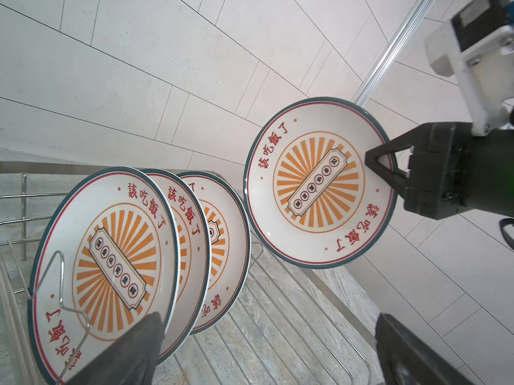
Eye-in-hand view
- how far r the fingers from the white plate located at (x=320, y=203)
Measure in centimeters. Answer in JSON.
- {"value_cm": 21.6}
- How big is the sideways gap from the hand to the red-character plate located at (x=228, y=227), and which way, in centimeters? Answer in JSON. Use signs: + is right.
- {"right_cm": -4.4}
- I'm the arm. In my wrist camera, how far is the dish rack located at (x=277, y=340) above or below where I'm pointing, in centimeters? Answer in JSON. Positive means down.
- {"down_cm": 27.0}
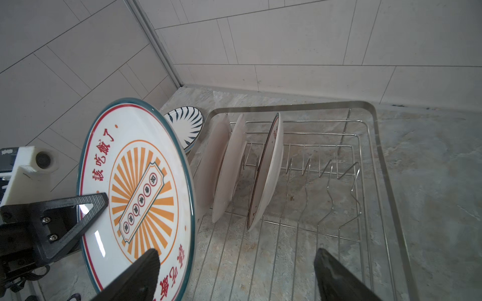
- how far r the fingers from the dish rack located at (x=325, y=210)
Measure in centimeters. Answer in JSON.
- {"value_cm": 28.0}
